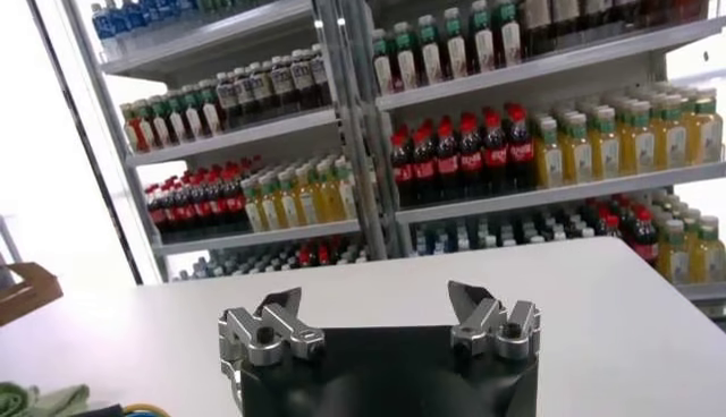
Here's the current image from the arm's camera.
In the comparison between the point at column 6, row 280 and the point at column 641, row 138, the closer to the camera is the point at column 641, row 138.
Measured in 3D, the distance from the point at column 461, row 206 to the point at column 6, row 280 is 125.1 inches.
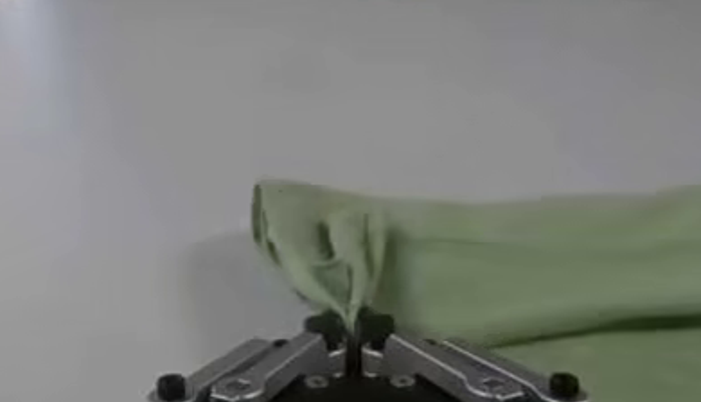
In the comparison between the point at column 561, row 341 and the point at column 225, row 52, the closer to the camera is the point at column 561, row 341.
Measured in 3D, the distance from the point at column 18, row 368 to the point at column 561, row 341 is 8.7 inches.
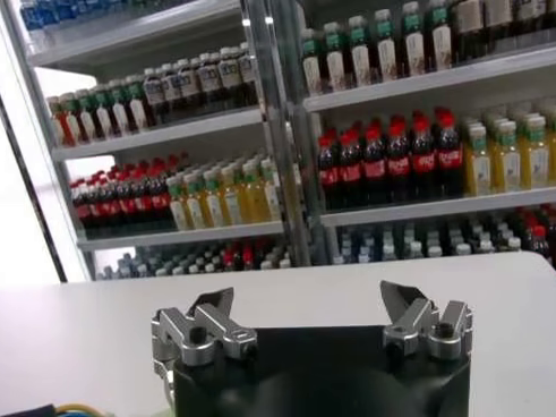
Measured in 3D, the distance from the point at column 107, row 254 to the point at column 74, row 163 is 22.5 inches.
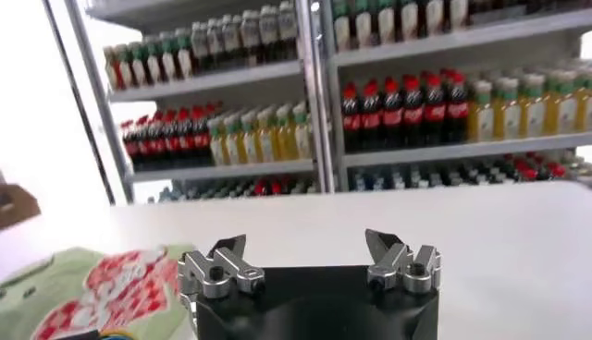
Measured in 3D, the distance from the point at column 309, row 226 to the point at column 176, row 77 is 40.2 inches.
